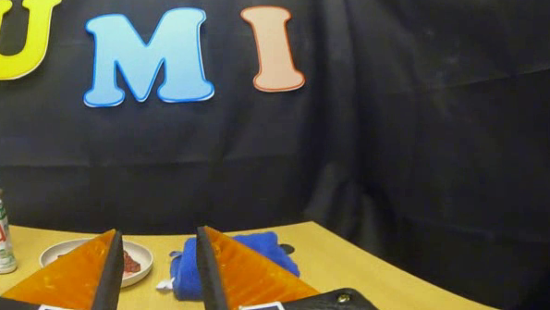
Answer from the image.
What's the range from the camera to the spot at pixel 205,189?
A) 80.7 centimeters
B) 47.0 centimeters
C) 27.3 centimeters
A
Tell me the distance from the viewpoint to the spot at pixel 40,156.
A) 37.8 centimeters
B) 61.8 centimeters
B
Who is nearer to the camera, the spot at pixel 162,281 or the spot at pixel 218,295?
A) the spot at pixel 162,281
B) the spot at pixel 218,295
B
